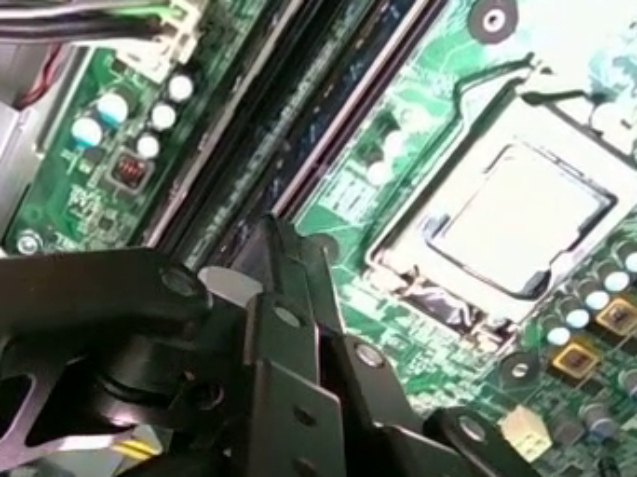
<question>Quick check: width of the square metal processor socket near x=531, y=190? Answer in centimetres. A rough figure will do. Answer in a sentence.</question>
<answer>Side to side, the width of the square metal processor socket near x=531, y=190 is about 6 cm.</answer>
